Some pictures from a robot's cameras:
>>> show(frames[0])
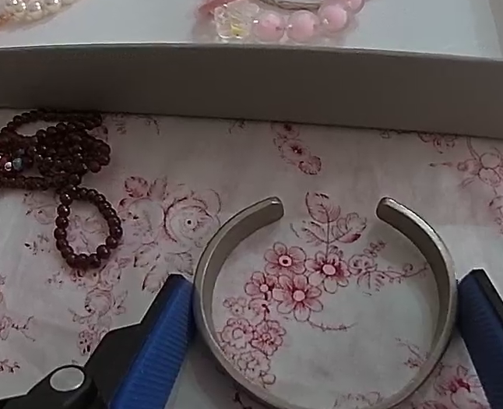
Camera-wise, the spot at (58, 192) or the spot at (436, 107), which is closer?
The spot at (436, 107).
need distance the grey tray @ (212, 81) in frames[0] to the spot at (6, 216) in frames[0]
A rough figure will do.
9 centimeters.
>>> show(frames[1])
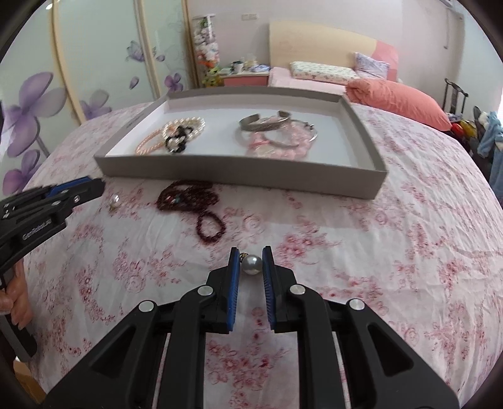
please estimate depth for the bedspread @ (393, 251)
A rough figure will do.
12 centimeters.
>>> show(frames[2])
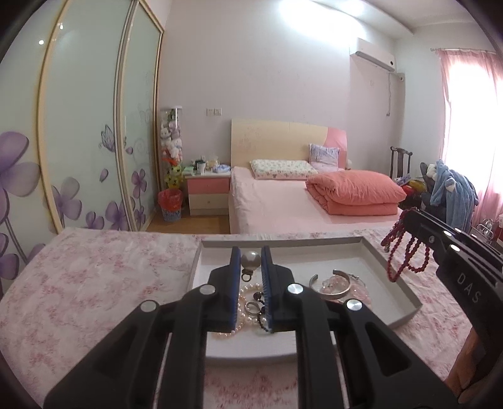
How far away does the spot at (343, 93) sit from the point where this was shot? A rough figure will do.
206 centimeters.
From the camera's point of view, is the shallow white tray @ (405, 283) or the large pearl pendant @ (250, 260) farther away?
The shallow white tray.
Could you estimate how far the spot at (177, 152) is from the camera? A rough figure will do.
192 centimeters.
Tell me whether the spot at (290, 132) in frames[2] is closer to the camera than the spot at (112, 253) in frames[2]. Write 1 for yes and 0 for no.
0
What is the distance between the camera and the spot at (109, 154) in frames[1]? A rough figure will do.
21 centimeters.
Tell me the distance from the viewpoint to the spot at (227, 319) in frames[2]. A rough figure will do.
7 centimeters.
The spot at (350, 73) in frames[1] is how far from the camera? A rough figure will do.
135 centimeters.
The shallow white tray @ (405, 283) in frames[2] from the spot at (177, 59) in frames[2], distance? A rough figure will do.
257 centimeters.
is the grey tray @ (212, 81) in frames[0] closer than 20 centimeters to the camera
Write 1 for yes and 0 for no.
1
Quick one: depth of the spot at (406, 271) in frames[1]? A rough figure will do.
11 centimeters.
